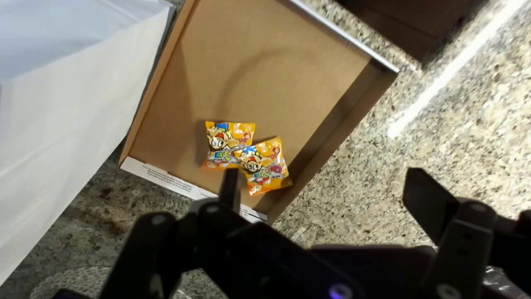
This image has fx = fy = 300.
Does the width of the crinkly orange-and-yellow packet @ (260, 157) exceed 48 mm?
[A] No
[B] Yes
B
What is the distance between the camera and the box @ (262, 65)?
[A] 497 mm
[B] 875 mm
A
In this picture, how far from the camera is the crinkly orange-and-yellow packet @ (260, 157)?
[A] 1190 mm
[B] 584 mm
B
